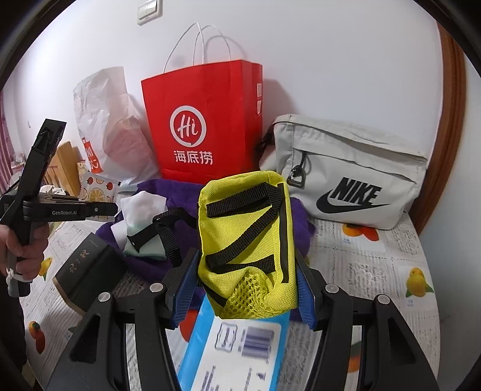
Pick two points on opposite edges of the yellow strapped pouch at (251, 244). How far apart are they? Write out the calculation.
True span ≈ 5.8 cm
Opposite edges: (201, 247), (293, 242)
Span in pixels = √((293 - 201)² + (247 - 242)²) = 92 px
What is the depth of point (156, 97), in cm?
29.8
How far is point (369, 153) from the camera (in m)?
0.258
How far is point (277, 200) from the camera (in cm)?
12.5
